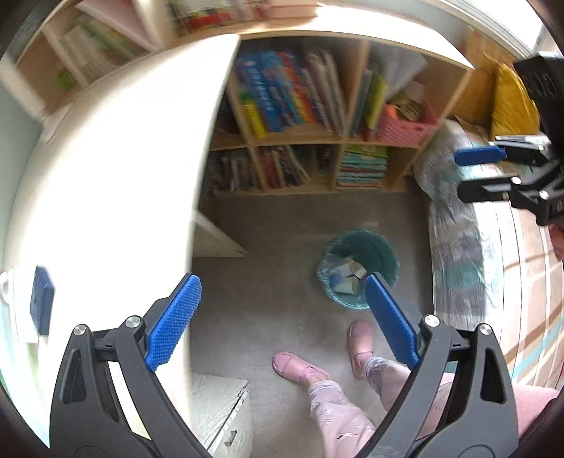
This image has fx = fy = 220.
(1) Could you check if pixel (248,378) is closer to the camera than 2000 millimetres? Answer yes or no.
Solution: yes
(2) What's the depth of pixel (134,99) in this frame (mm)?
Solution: about 228 millimetres
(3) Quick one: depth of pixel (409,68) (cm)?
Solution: about 36.1 centimetres
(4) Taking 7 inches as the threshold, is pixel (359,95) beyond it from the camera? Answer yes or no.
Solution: yes
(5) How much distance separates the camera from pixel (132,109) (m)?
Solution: about 0.221 metres
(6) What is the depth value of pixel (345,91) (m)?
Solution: about 0.467 metres
